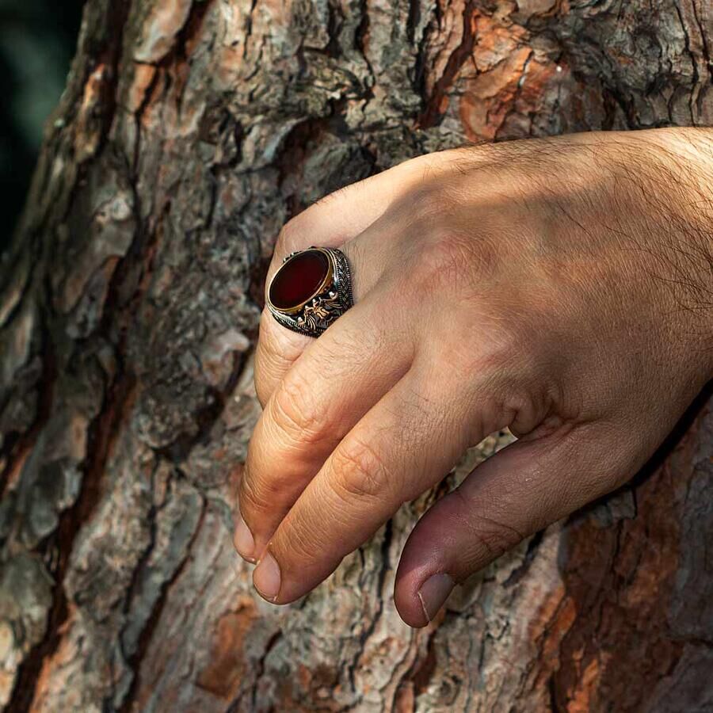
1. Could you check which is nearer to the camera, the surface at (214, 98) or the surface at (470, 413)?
The surface at (470, 413)
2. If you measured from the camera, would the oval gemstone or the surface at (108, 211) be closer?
The oval gemstone
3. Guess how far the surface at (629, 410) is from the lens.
0.262m
